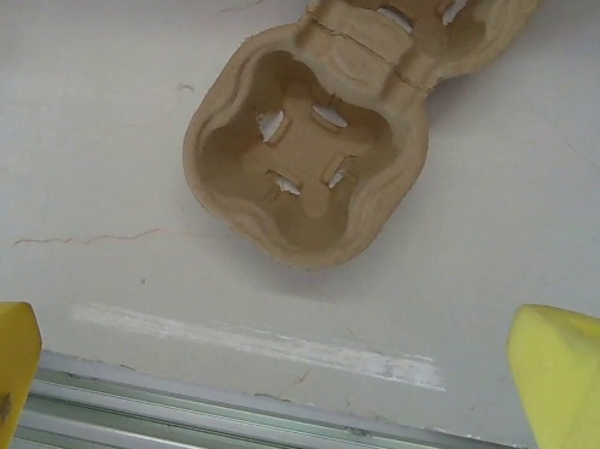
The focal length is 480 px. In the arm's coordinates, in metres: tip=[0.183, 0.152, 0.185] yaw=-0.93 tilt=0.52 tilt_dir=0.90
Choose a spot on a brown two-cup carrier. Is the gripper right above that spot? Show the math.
Brown two-cup carrier: pixel (366, 99)
Spot straight below the gripper: (313, 238)
Gap right in the image ≈ 0.025 m
Gap up in the image ≈ 0.067 m
Image right, in the arm's axes = (cos(yaw), sin(yaw)) = (cos(-0.93), sin(-0.93)) = (0.598, -0.802)
Image up, in the arm's axes = (-sin(yaw), cos(yaw)) = (0.802, 0.598)
Move = gap right × image right + gap up × image up = 0.025 × (0.598, -0.802) + 0.067 × (0.802, 0.598) = (0.069, 0.020) m
Goal = tip + move = (0.183, 0.152) + (0.069, 0.020) = (0.252, 0.172) m
Distance to move = √(0.069² + 0.020²) = 0.072 m
Lined up (within 0.02 m)? 0.072 ≥ 0.02, so no
